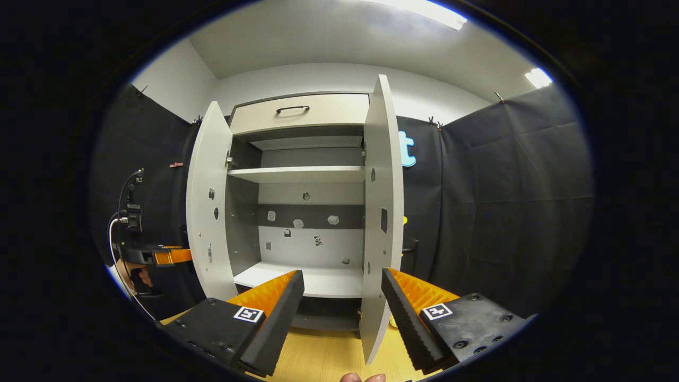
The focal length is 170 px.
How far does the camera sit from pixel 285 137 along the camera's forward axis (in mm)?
598

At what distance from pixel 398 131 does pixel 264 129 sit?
469 millimetres

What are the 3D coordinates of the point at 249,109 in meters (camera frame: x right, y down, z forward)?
(-0.360, -0.384, 0.518)

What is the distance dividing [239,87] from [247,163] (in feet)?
4.763

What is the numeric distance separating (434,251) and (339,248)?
2.373 ft

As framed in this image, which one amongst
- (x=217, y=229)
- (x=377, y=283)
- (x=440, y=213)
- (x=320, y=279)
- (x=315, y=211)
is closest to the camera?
(x=377, y=283)

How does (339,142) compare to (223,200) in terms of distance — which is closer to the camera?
(223,200)

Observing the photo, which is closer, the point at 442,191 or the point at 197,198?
the point at 197,198

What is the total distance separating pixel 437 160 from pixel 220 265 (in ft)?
4.588

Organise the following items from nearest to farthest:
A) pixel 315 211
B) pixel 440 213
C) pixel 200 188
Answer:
1. pixel 200 188
2. pixel 315 211
3. pixel 440 213

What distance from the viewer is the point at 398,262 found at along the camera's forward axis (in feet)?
0.703

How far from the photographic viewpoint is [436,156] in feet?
3.554

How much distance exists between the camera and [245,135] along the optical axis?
0.518 metres

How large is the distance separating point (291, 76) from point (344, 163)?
1423mm

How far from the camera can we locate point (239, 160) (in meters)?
0.582

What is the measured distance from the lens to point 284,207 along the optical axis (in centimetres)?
79.6

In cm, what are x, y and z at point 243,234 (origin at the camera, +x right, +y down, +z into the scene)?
(-41.2, 18.9, 62.5)

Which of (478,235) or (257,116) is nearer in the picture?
(257,116)

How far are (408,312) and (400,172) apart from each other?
0.647 feet

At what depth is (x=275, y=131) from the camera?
0.525m

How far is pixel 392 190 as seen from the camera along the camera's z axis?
8.90 inches

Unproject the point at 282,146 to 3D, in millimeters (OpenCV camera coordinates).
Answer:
(-266, -252, 720)

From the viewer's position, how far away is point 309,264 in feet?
2.559
